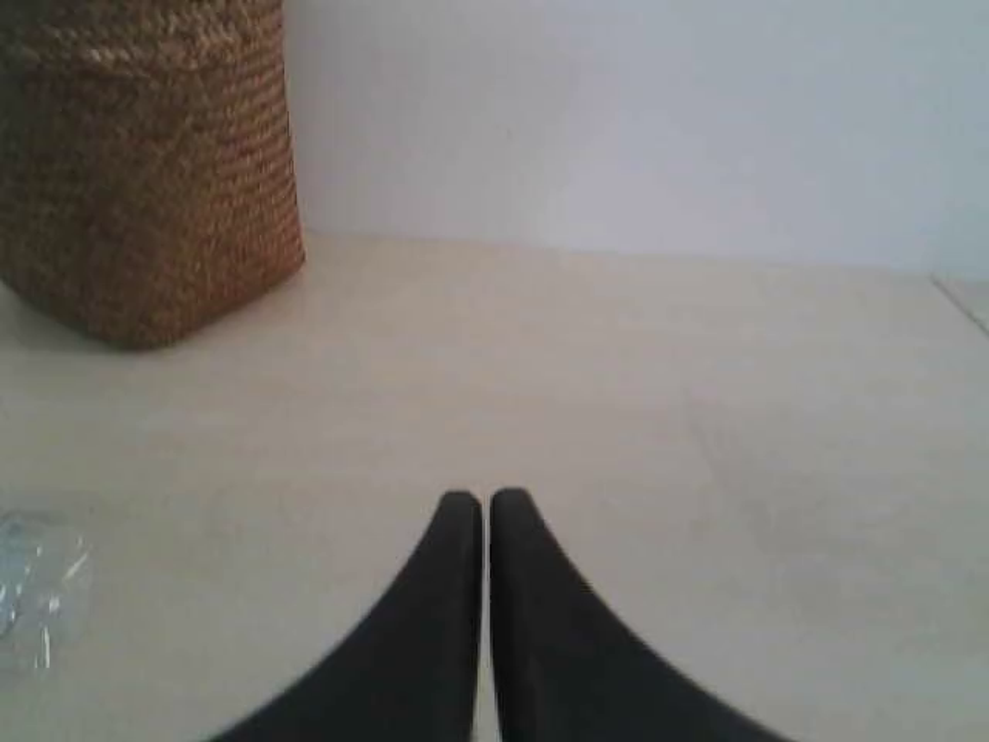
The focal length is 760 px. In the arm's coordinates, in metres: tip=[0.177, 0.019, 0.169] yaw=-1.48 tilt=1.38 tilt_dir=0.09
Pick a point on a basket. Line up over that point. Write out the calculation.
Basket: pixel (147, 172)
Going straight down, the gripper lands: below the picture
Gap right in the picture: about -0.195 m
Gap up in the picture: about 0.348 m
Picture right, in the arm's axes = (cos(yaw), sin(yaw)) = (cos(-1.48), sin(-1.48)) = (0.091, -0.996)
Picture up, in the arm's axes = (-sin(yaw), cos(yaw)) = (0.996, 0.091)
Move = gap right * picture right + gap up * picture up = -0.195 * (0.091, -0.996) + 0.348 * (0.996, 0.091) = (0.329, 0.226) m
Goal = tip + move = (0.177, 0.019) + (0.329, 0.226) = (0.506, 0.245) m
Length of the move = sqrt(0.329^2 + 0.226^2) = 0.399 m
Lined up to begin with (within 0.02 m)? 0.399 >= 0.02, so no
